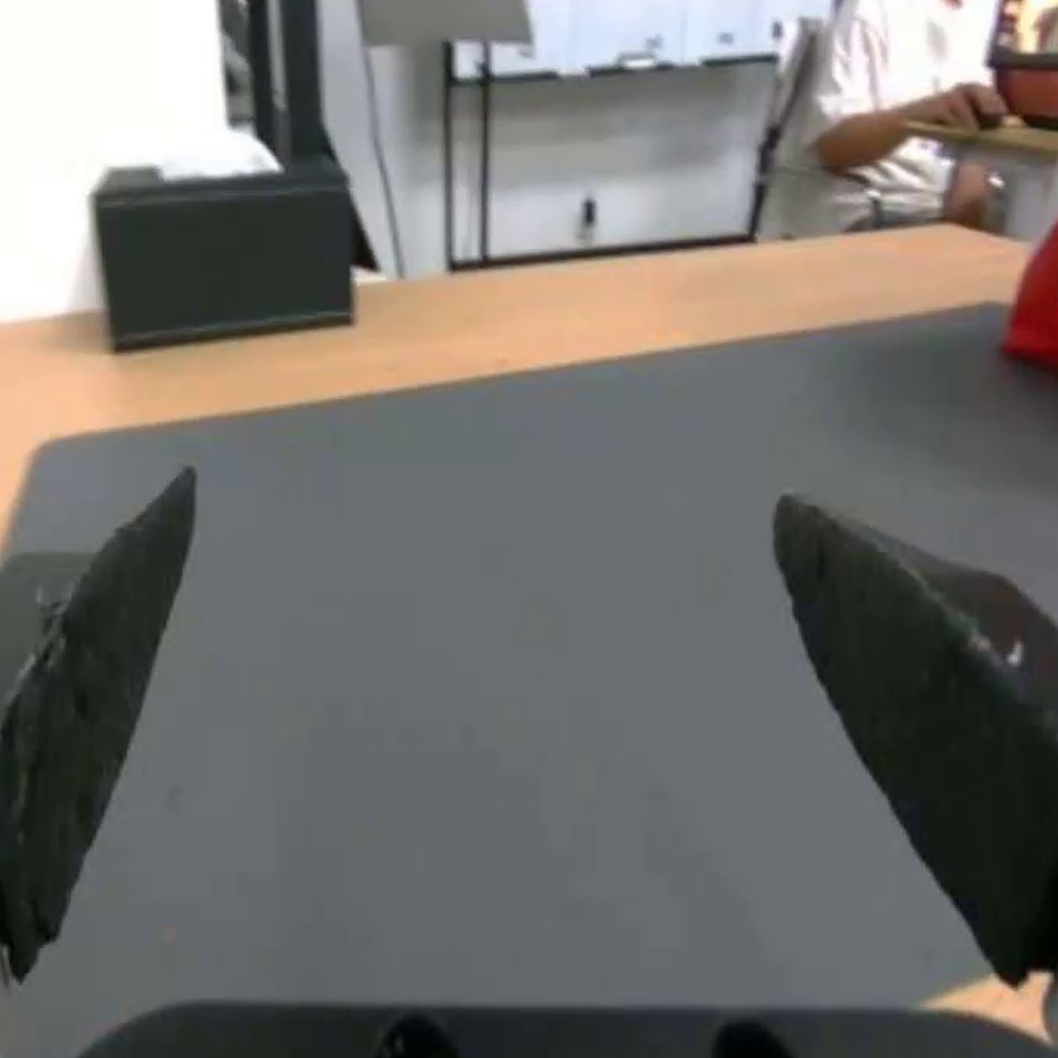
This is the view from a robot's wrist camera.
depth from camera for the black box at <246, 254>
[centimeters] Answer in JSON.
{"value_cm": 61.3}
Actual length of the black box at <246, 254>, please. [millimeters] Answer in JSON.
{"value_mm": 196}
